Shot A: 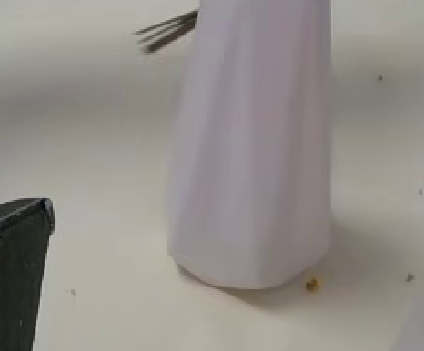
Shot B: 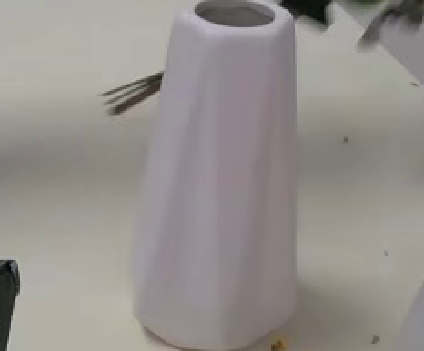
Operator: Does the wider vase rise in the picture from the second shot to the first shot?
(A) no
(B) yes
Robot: (B) yes
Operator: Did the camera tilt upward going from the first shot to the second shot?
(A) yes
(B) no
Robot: (A) yes
